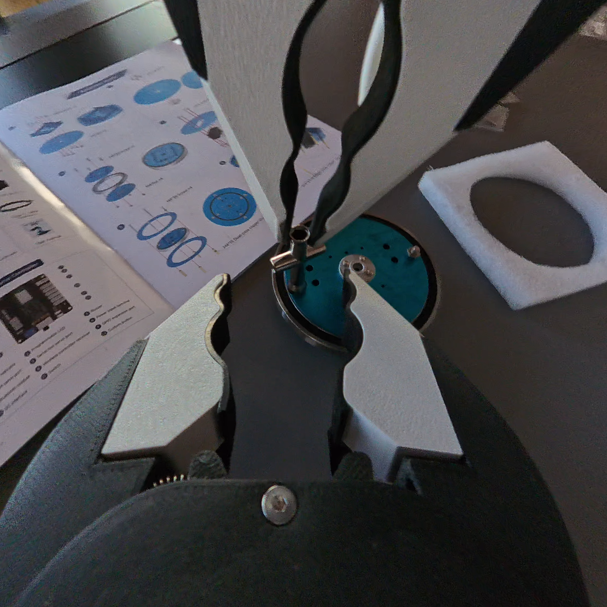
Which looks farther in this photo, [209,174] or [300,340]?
[209,174]

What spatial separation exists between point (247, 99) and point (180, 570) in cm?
9.4

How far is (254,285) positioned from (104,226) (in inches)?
4.64

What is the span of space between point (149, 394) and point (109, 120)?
296 mm

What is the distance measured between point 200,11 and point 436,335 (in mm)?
177

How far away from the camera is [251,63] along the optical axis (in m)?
0.064

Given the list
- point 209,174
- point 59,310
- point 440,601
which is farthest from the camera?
point 209,174

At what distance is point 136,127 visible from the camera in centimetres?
25.1

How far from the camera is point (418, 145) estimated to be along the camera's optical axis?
0.078 metres

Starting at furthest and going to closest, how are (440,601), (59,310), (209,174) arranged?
(209,174) → (59,310) → (440,601)

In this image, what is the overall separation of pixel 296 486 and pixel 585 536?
0.171 metres

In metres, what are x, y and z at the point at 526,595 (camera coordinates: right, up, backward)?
(0.031, -0.041, -0.043)

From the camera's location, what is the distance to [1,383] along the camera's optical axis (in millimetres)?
140

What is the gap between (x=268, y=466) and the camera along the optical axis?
14.4 centimetres

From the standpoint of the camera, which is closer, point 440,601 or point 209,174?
point 440,601

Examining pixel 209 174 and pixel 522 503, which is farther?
pixel 209 174

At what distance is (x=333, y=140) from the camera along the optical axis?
0.845 ft

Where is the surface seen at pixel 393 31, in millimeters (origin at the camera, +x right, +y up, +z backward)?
(19, 59, -64)

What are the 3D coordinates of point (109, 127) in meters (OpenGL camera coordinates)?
(-0.175, 0.157, -0.250)

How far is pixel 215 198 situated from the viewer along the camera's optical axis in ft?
0.720

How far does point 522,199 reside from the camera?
9.32 inches

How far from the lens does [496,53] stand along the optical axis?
2.42 inches

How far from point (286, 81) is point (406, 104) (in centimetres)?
2.9
